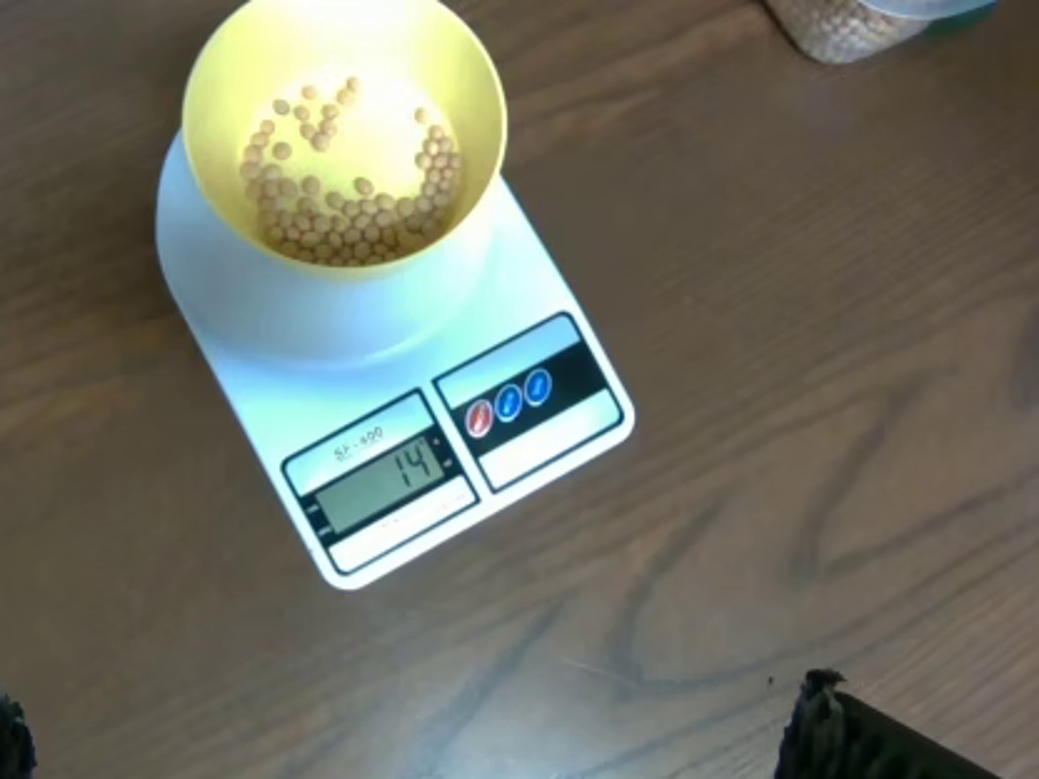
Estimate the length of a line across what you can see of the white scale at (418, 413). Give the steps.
Actual span: about 15.0 cm
Opposite edges: (222, 389), (527, 222)
Apparent span = sqrt((527 - 222)^2 + (389 - 222)^2) = 348 px
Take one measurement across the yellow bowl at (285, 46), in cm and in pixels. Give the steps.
Actual span: about 11.8 cm
Opposite edges: (183, 139), (505, 139)
Apparent span = 505 - 183 = 322 px
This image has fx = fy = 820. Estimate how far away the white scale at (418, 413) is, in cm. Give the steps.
Distance from the camera = focal length * actual span / apparent span = 820 * 15.0 / 348 = 35.3 cm
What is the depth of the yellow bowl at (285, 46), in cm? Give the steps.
Distance from the camera = focal length * actual span / apparent span = 820 * 11.8 / 322 = 30.0 cm
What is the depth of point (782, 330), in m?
0.38
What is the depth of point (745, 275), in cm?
37.9
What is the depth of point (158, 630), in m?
0.35
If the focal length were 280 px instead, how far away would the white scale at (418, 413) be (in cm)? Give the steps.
Distance from the camera = focal length * actual span / apparent span = 280 * 15.0 / 348 = 12.1 cm
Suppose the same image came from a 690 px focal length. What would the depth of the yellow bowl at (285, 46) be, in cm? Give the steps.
Distance from the camera = focal length * actual span / apparent span = 690 * 11.8 / 322 = 25.3 cm
